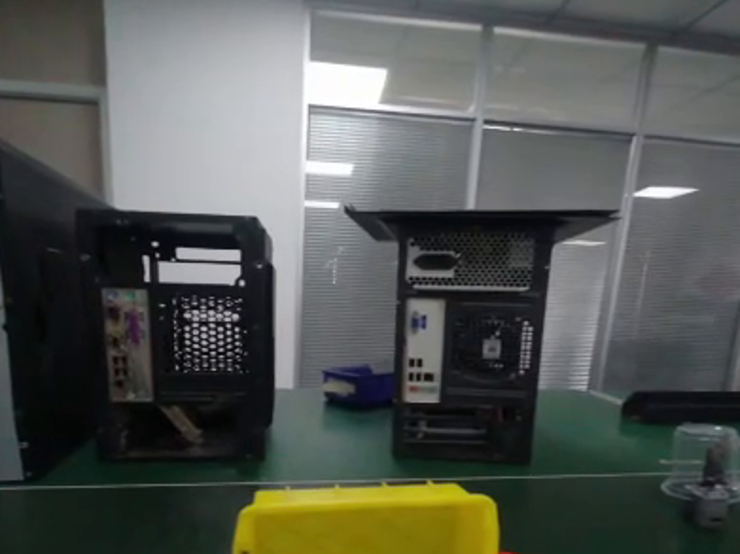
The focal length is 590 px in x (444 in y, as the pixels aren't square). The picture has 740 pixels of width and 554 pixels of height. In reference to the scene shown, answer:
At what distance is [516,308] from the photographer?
0.656 metres

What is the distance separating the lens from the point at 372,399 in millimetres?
960

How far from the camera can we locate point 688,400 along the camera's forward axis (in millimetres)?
924

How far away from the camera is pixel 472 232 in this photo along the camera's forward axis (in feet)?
2.205

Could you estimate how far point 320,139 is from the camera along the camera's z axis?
389.1cm

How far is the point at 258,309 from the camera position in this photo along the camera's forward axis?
0.674 m

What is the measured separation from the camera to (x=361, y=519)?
0.338 meters
